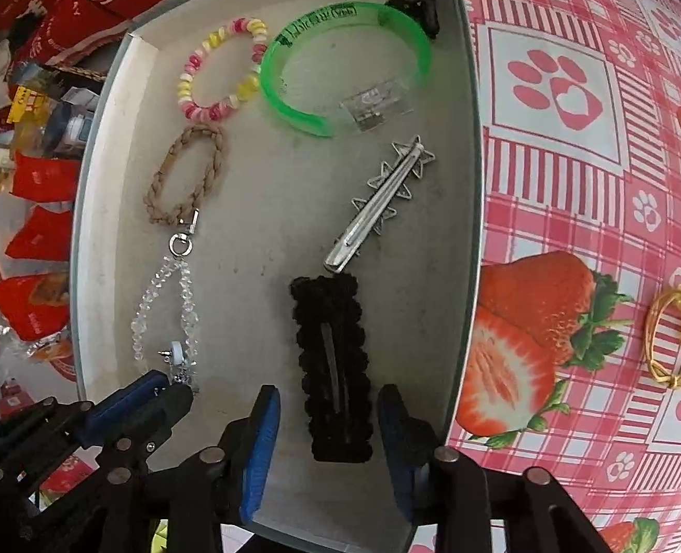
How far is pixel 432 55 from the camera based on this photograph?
11.1 centimetres

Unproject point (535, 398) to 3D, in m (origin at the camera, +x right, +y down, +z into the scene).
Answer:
(0.084, 0.048, 0.110)

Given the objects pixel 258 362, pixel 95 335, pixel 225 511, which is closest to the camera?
pixel 225 511

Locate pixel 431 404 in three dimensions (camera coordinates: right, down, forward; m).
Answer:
(0.037, 0.050, 0.115)

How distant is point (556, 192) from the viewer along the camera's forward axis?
0.347 feet

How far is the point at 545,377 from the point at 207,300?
0.518 ft

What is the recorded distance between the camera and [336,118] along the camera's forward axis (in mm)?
121

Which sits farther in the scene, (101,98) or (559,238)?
(101,98)

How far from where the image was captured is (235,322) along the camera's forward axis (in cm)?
14.1

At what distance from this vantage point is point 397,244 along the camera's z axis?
12.0 cm

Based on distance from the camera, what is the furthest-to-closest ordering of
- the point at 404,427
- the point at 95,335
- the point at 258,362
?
1. the point at 95,335
2. the point at 258,362
3. the point at 404,427

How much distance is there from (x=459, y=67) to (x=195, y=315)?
6.65 inches

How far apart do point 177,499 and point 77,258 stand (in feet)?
0.546

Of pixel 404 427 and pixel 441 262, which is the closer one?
pixel 404 427

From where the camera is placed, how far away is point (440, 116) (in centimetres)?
11.3

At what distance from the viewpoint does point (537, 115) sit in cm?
10.6

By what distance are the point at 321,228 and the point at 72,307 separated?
160 mm

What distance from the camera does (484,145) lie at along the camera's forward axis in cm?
11.4

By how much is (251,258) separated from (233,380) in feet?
0.194

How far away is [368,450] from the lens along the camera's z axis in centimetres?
11.9

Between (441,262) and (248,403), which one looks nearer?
(441,262)

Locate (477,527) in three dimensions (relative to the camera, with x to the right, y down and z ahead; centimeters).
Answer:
(3.0, 5.1, 4.7)

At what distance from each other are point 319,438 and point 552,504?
0.097 meters
